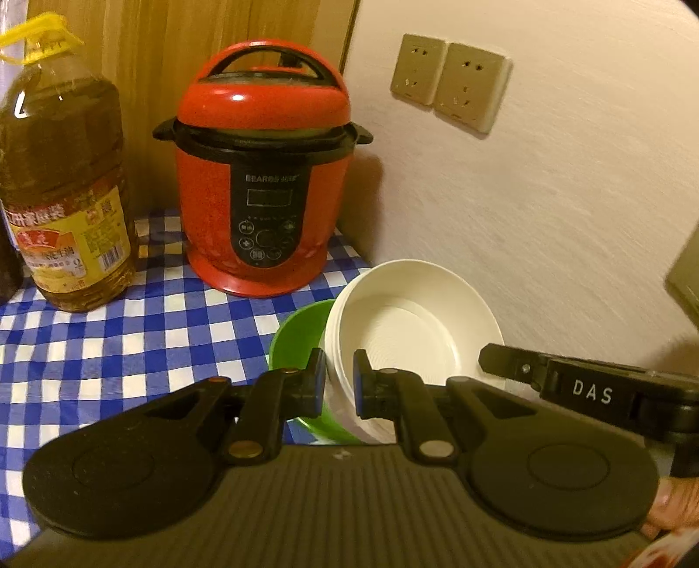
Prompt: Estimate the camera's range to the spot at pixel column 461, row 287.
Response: ~7.9 inches.

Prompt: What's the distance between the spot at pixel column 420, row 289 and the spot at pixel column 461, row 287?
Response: ~1.1 inches.

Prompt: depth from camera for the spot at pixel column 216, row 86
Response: ~10.4 inches.

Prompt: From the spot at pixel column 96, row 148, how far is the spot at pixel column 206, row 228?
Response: ~6.2 inches.

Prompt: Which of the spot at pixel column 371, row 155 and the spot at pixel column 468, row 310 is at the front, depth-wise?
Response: The spot at pixel column 468, row 310.

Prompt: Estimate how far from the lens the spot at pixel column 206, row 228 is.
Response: ~13.1 inches.

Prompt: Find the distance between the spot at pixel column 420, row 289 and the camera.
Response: ~8.4 inches.

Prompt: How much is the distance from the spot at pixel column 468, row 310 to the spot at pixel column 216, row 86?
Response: ~11.8 inches.

